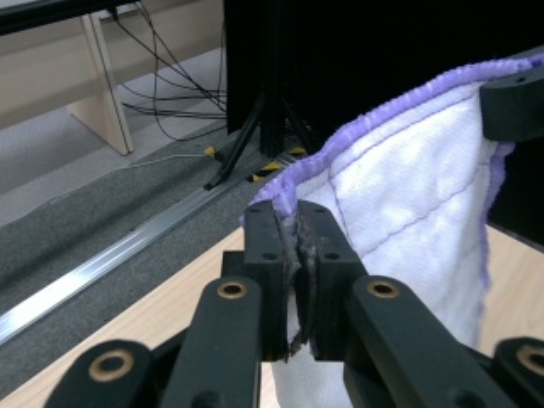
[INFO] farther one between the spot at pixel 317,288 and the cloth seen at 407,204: The cloth seen at 407,204.
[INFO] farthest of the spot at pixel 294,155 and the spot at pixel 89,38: The spot at pixel 294,155.
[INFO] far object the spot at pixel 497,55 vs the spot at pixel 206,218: The spot at pixel 206,218.
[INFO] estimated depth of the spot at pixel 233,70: 1.39 m.
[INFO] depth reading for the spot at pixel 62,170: 1.55 m.
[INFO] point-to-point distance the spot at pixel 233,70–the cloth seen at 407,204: 1.38 m.
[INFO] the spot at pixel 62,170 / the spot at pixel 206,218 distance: 0.70 m.
